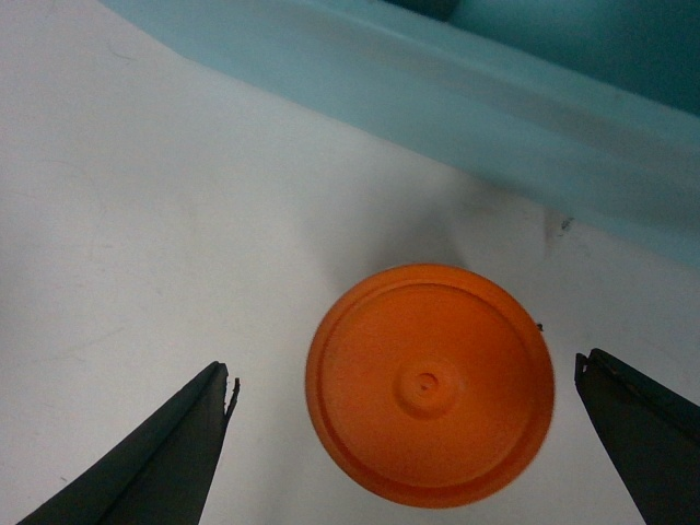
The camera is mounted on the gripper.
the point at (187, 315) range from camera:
17 cm
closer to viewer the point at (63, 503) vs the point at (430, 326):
The point at (63, 503)
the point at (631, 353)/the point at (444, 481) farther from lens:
The point at (631, 353)
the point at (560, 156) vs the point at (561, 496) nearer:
The point at (560, 156)
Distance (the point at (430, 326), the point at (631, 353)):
11 cm
